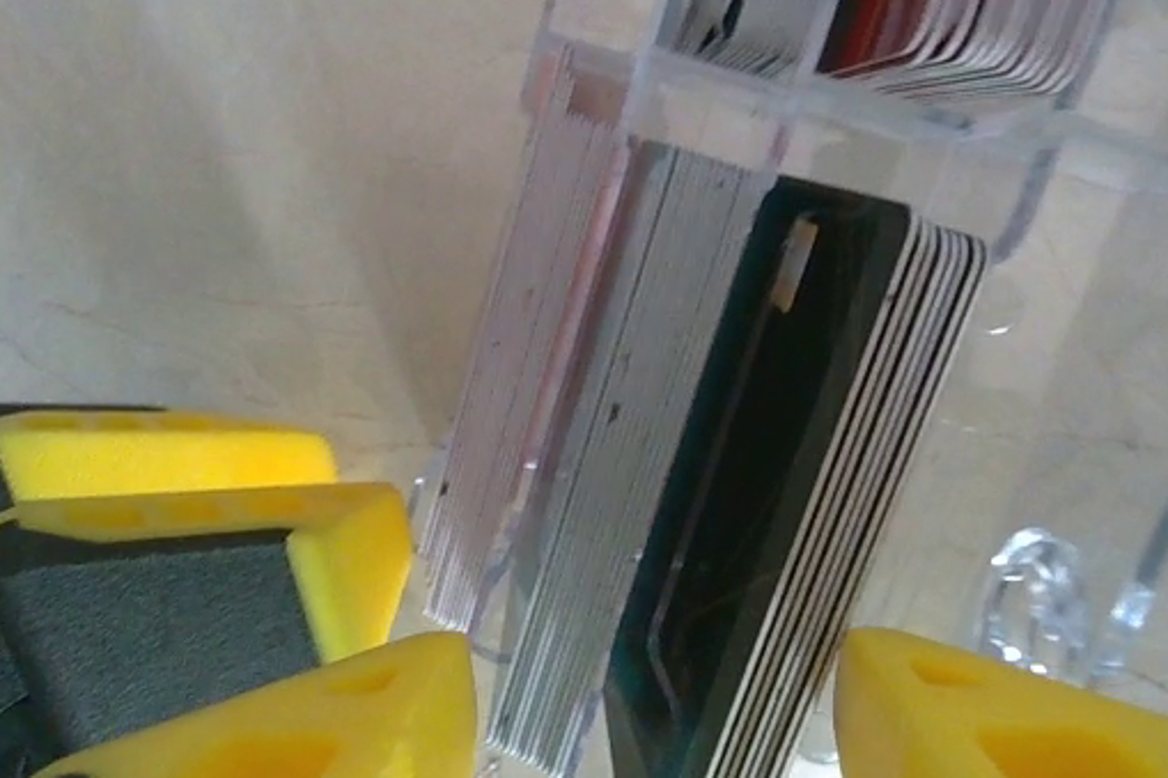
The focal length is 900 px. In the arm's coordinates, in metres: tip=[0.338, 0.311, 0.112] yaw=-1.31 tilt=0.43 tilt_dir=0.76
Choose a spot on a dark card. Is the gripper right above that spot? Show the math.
Dark card: pixel (762, 545)
Where the gripper would land: (675, 626)
Offset right in the picture ≈ 0.012 m
Offset up in the picture ≈ 0.012 m
Picture right, in the arm's axes = (cos(yaw), sin(yaw)) = (cos(-1.31), sin(-1.31)) = (0.258, -0.966)
Picture up, in the arm's axes = (-sin(yaw), cos(yaw)) = (0.966, 0.258)
Move = offset right * picture right + offset up * picture up = 0.012 * (0.258, -0.966) + 0.012 * (0.966, 0.258) = (0.015, -0.008) m
New position = tip + move = (0.338, 0.311) + (0.015, -0.008) = (0.353, 0.303) m
Length of the move = sqrt(0.015^2 + (-0.008)^2) = 0.017 m
Lined up (within 0.02 m)? 0.017 < 0.02, so yes
